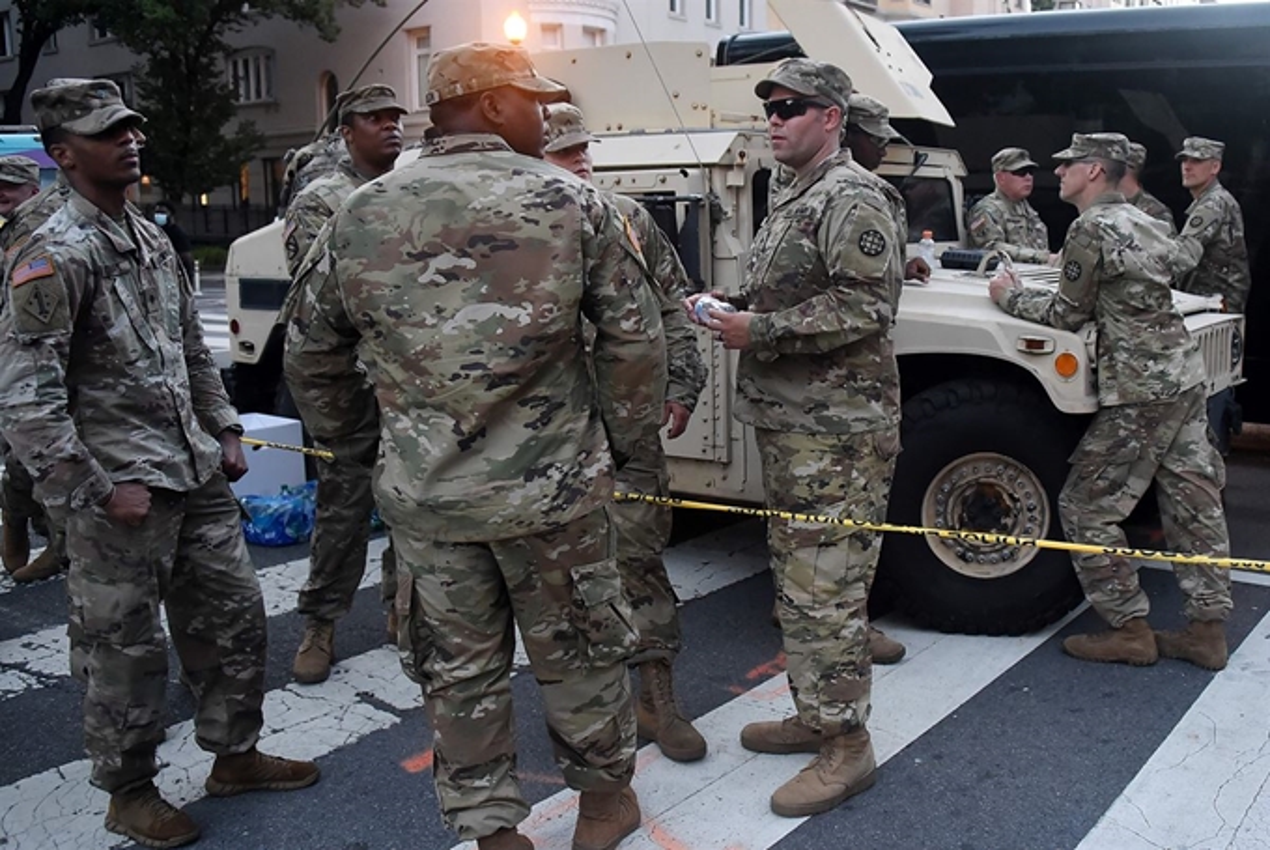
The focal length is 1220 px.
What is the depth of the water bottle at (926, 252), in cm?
560.2
